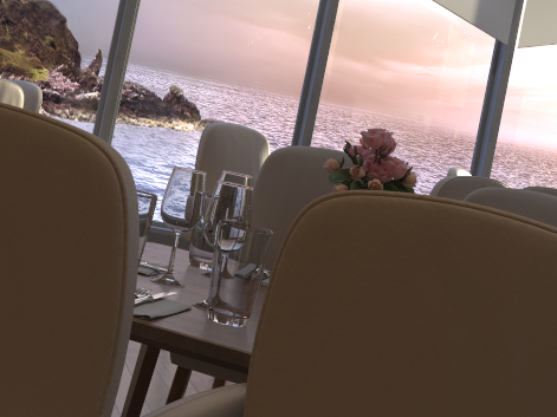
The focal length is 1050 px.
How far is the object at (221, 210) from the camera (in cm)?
203.6
